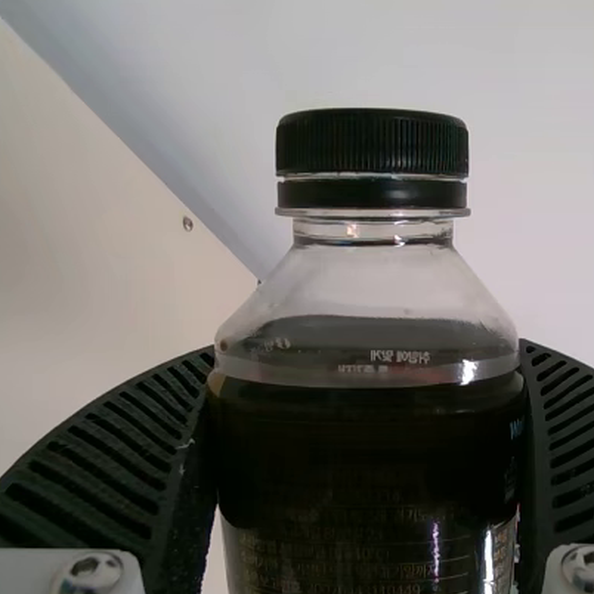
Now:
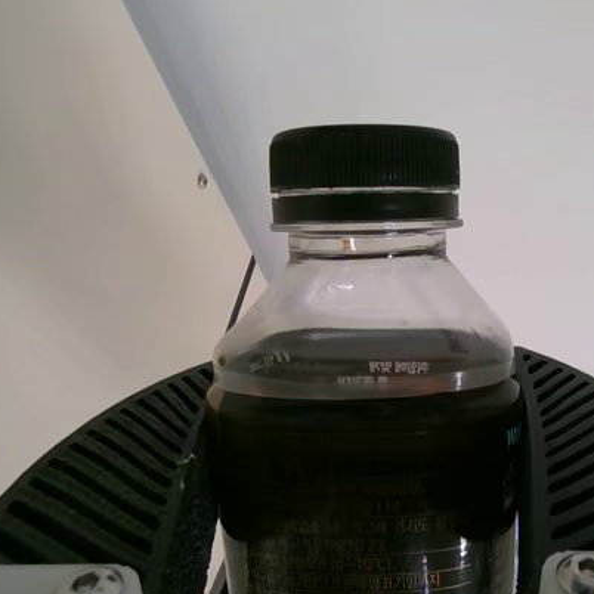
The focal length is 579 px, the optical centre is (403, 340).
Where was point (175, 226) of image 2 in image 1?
[173, 275]
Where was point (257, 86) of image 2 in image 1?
[213, 120]
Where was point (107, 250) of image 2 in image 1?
[112, 314]
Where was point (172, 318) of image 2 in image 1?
hidden
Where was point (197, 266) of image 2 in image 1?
[206, 306]
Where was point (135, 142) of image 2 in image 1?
[111, 207]
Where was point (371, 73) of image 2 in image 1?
[312, 75]
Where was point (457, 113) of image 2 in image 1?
[406, 89]
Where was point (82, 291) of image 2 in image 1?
[99, 358]
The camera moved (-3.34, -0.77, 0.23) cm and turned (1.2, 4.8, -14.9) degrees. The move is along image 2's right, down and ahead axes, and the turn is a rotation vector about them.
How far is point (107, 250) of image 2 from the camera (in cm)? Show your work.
Match in image 1: (112, 314)
Lens distortion: small
Without the rotation = (112, 314) rotated by (-1.2, -4.8, 14.9) degrees = (66, 241)
Disparity in x = 66 − 107 = -41 px
Pixels from centre = 66 − 403 = -337 px
Depth = (focal length × move right − pixels from centre × move ahead) / disparity = (579 × (-3.34) − (-337) × 0.23) / (-41) = (-1933.86 − (-77.51)) / (-41) = -1856.35 / (-41) = 45.3 cm
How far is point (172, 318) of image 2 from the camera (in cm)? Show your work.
Match in image 1: hidden, so can't triangulate
Estimated depth ≈ 56.5 cm
